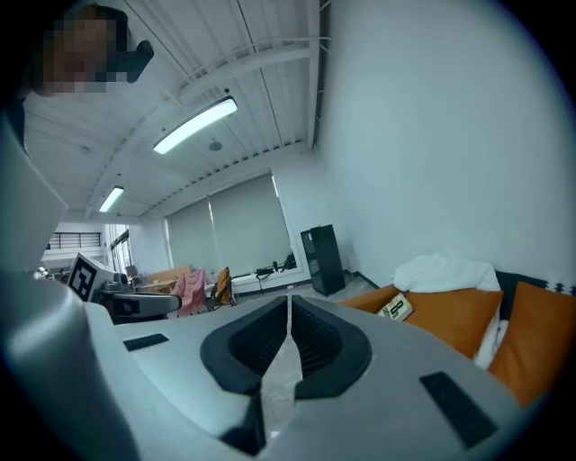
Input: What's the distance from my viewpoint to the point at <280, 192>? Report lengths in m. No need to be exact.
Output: It's roughly 2.72 metres from the lens.
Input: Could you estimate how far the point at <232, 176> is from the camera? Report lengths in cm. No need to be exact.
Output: 280 centimetres, roughly.
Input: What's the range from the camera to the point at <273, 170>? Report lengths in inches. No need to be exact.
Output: 108 inches, roughly.
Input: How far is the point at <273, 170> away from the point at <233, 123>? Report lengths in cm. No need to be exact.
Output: 122 centimetres
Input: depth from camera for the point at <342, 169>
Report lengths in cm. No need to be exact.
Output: Maybe 176 centimetres.
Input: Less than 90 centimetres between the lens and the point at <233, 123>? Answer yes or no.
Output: No.
